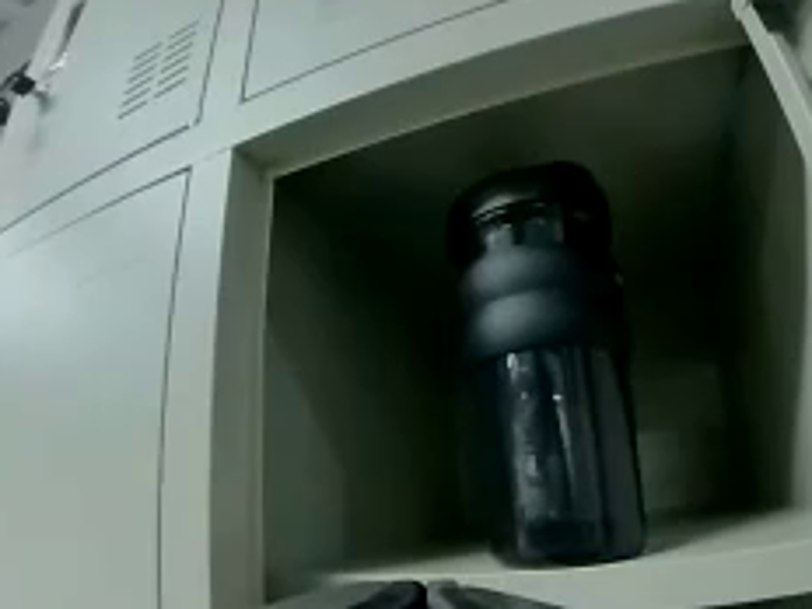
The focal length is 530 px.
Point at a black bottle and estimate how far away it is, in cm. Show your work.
Position in the image: (533, 236)
Endpoints: (463, 372), (627, 357)
Size in the image = √((627 − 463)² + (372 − 357)²) = 165 px
True size ≈ 7.9 cm
Distance = focal length × true size ÷ size in the image = 530 × 7.9 ÷ 165 = 25.4 cm
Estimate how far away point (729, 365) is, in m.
0.445
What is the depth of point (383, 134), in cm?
25.2
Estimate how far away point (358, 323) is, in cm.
32.0
